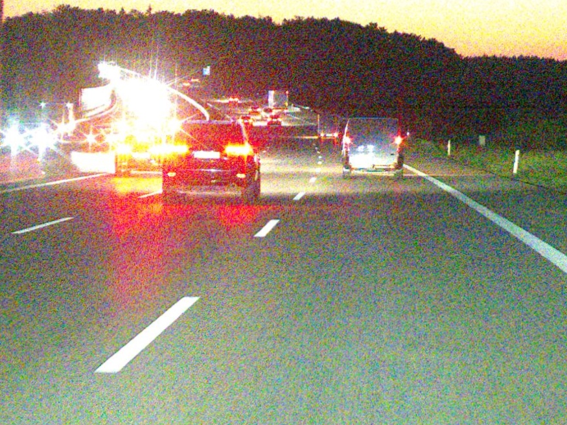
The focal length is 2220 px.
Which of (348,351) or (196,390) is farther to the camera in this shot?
(348,351)

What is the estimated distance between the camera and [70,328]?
16.6 meters

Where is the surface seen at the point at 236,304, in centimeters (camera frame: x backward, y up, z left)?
(-1900, -78, 40)

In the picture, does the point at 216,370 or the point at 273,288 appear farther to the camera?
the point at 273,288

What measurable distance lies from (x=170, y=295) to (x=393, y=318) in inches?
112

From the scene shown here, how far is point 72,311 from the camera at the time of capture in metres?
18.1

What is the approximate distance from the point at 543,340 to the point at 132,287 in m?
5.86

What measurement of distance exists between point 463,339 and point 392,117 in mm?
53687

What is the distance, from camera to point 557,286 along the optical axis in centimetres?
2166

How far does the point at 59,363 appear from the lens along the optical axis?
46.6ft

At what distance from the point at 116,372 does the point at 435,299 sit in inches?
246

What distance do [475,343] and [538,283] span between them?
6.47 m

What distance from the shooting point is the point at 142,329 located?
16650 millimetres

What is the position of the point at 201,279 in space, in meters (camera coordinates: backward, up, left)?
(-22.10, -0.66, 0.82)

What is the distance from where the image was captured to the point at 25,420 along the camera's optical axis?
11.5 meters

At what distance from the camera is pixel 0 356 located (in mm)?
14602

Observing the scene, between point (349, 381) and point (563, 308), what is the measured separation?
5.75 metres

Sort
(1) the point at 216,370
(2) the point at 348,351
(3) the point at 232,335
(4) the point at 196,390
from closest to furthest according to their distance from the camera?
(4) the point at 196,390
(1) the point at 216,370
(2) the point at 348,351
(3) the point at 232,335

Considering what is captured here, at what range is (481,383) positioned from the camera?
13327 mm

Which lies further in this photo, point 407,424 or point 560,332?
point 560,332

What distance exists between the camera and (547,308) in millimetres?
18789

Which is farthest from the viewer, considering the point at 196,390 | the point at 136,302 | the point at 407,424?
the point at 136,302

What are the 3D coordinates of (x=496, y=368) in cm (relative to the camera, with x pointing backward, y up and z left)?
(-1407, -99, -135)
